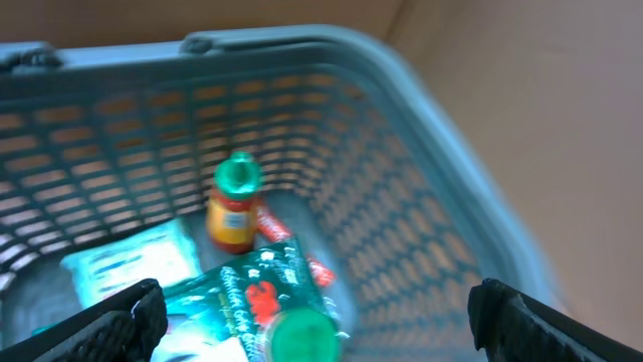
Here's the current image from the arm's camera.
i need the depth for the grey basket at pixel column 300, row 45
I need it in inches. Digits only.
10.7

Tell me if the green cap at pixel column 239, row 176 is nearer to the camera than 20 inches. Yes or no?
yes

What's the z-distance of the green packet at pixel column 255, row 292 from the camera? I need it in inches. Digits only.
15.3

